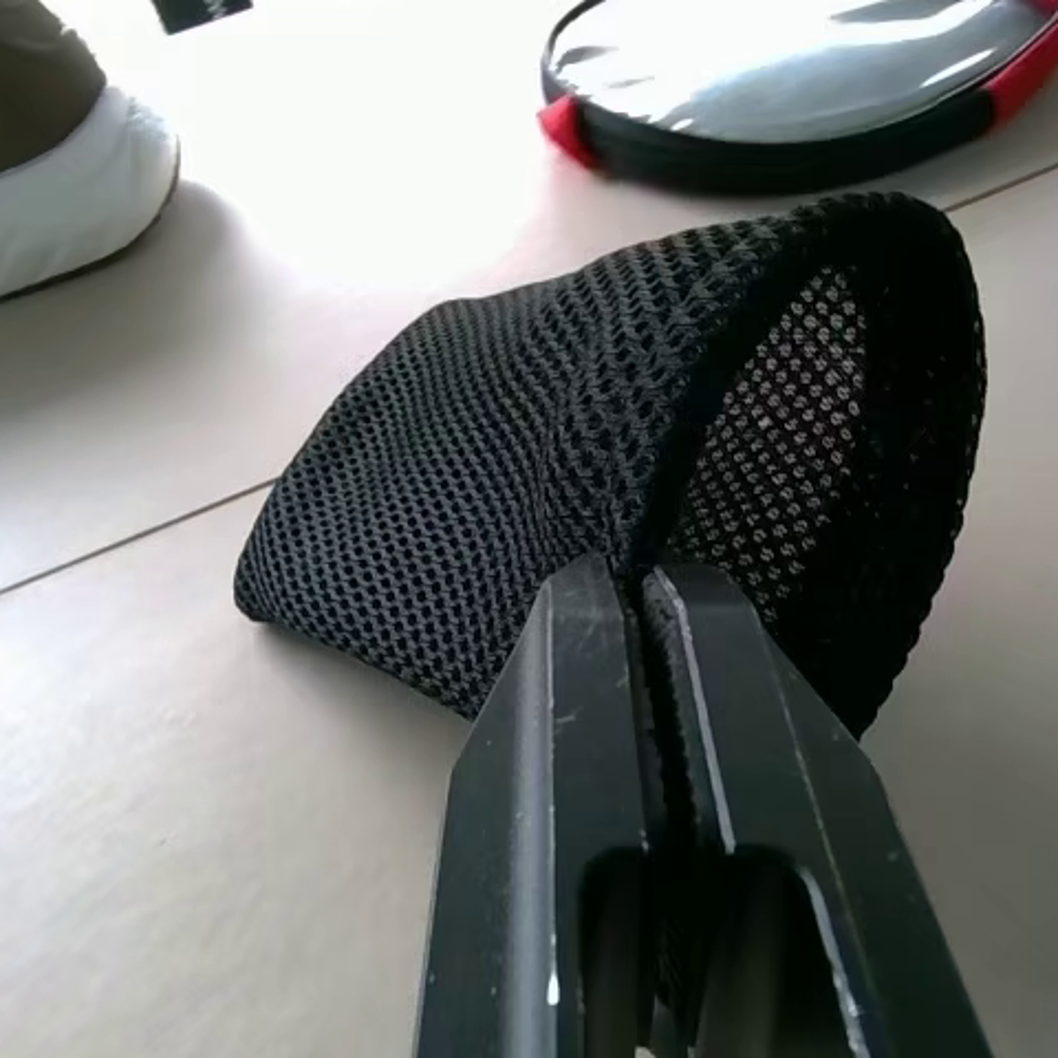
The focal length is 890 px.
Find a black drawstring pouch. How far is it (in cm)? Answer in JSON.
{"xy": [629, 457], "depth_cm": 9.8}
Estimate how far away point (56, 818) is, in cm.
17.4
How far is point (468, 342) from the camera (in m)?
0.167
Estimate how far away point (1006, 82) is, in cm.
27.4
